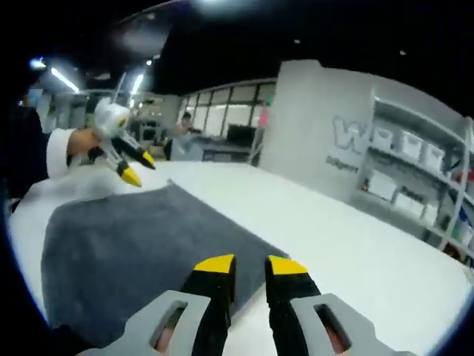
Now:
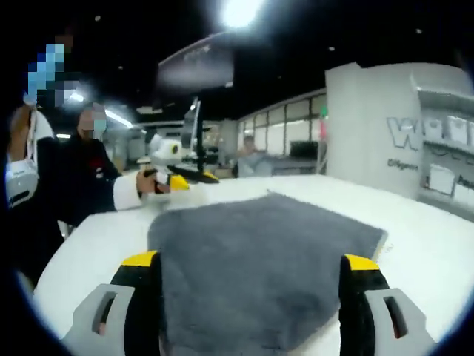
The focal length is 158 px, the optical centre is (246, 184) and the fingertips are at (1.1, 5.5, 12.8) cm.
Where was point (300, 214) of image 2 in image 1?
[186, 216]
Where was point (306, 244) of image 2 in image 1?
[170, 255]
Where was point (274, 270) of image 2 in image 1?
[127, 284]
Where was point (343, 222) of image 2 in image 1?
[229, 232]
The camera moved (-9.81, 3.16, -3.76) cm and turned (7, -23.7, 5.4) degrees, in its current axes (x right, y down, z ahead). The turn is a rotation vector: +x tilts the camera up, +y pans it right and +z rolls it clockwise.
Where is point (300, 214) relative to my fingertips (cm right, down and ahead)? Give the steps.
In image 1: (186, 216)
Lens distortion: too large to triangulate
Depth ≈ 33.1 cm
Right of the camera ≈ 11.8 cm
Down from the camera ≈ 6.6 cm
Offset = (right, down, depth) - fingertips = (11.8, 6.6, 33.1) - (1.1, 5.5, 12.8) = (10.7, 1.1, 20.3) cm
Between the fingers? no
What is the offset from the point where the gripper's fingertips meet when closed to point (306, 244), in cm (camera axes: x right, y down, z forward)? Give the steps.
In image 1: (170, 255)
Lens distortion: too large to triangulate
Depth ≈ 21.3 cm
Right of the camera ≈ 8.9 cm
Down from the camera ≈ 8.9 cm
Offset = (right, down, depth) - fingertips = (8.9, 8.9, 21.3) - (1.1, 5.5, 12.8) = (7.8, 3.4, 8.5) cm
Between the fingers? no
